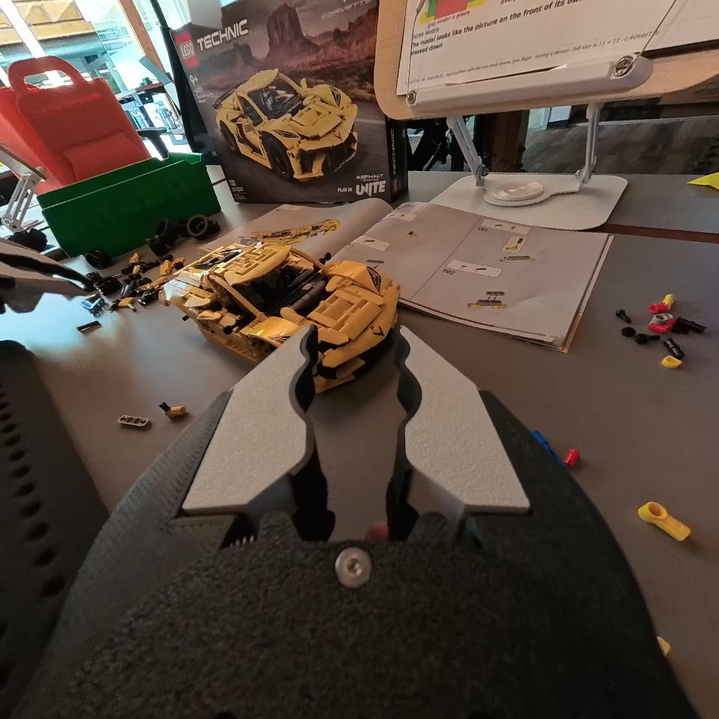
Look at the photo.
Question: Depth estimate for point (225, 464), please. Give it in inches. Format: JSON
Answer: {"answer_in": 2.8}

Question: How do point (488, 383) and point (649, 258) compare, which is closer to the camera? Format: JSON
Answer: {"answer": "point (488, 383)"}

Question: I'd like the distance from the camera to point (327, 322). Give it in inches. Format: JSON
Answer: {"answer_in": 9.2}

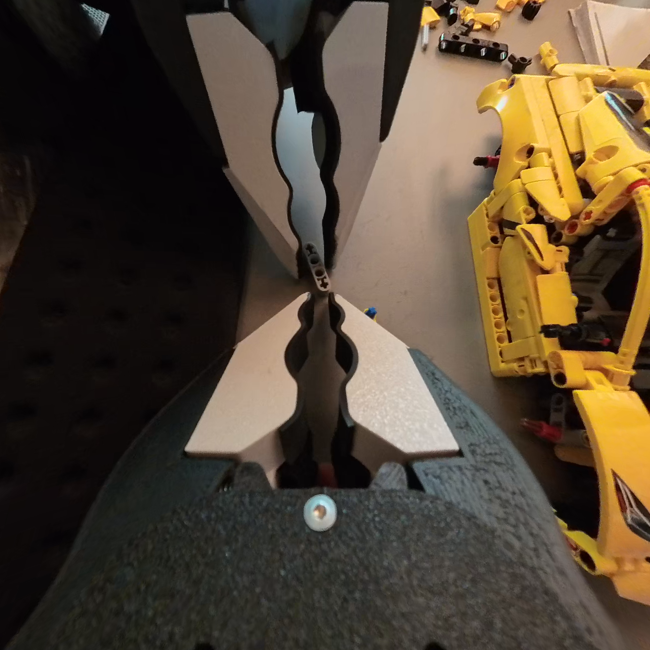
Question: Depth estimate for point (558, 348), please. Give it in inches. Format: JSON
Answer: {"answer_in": 4.7}

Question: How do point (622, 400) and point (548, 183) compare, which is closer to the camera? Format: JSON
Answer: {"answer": "point (622, 400)"}

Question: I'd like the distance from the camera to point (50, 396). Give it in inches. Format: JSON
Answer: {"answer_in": 4.4}

